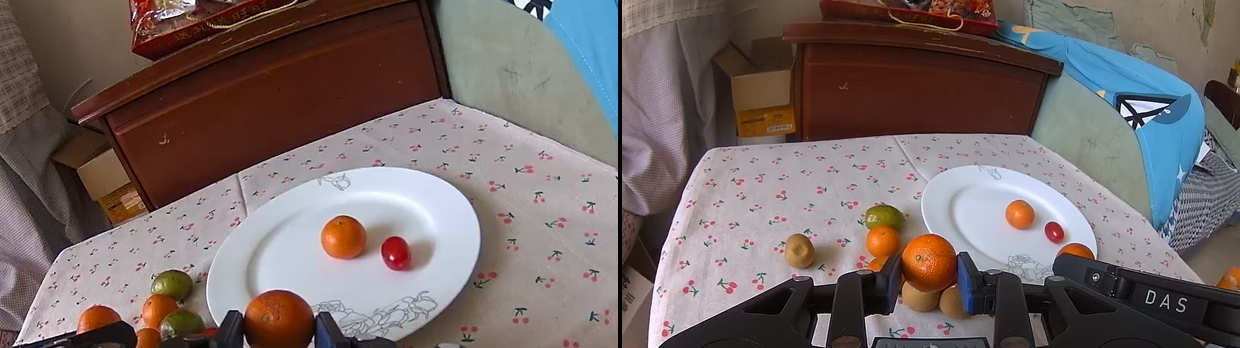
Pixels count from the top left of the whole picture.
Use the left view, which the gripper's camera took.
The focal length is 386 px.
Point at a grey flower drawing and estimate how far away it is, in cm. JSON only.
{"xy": [383, 318], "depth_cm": 21.0}
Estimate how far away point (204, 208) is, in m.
0.434
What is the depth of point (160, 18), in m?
0.575
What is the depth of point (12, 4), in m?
0.652
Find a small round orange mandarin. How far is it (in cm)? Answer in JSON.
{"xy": [342, 236], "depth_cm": 26.4}
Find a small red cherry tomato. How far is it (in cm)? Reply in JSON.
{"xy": [395, 253], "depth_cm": 23.9}
